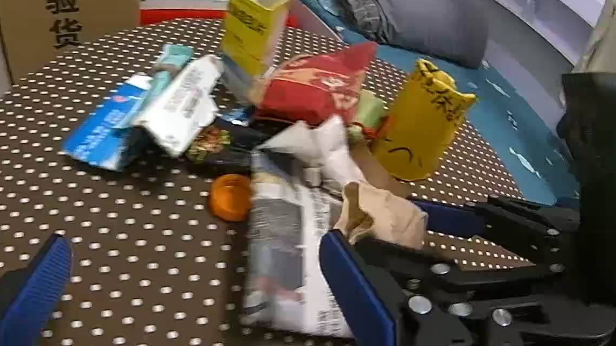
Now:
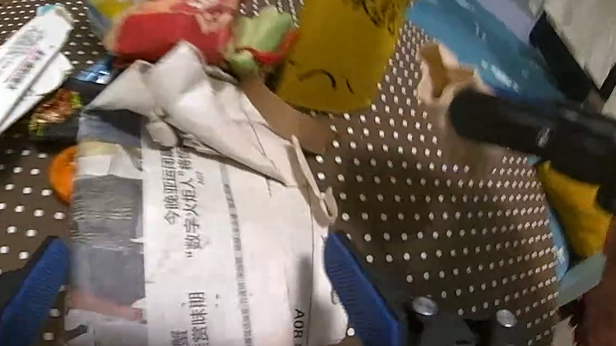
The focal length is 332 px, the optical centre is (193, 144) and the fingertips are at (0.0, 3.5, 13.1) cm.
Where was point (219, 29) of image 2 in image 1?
[349, 107]
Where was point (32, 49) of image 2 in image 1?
[195, 86]
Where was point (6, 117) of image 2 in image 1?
[186, 140]
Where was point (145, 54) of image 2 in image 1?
[291, 114]
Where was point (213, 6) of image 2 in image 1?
[341, 88]
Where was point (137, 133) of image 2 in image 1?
[290, 172]
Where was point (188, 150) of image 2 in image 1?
[324, 191]
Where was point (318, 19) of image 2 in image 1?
[413, 113]
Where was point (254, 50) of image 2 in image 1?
[362, 126]
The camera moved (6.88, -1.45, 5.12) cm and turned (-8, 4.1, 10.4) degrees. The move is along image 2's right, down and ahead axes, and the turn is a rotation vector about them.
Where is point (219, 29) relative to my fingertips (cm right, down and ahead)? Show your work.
Same point in image 1: (349, 107)
Lens distortion: too large to triangulate
Depth by eye ≈ 15.5 cm
Right of the camera ≈ 1.3 cm
Down from the camera ≈ -5.7 cm
From the fingertips = (right, down, depth) - fingertips = (1.3, -5.7, 15.5) - (0.0, 3.5, 13.1) = (1.3, -9.2, 2.4) cm
Between the fingers? no
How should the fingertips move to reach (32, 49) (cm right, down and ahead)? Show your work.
Same point in image 1: (195, 86)
Lens distortion: too large to triangulate
Depth by eye ≈ 17.1 cm
Right of the camera ≈ -9.4 cm
Down from the camera ≈ -5.6 cm
From the fingertips = (right, down, depth) - fingertips = (-9.4, -5.6, 17.1) - (0.0, 3.5, 13.1) = (-9.4, -9.1, 4.0) cm
Between the fingers? no
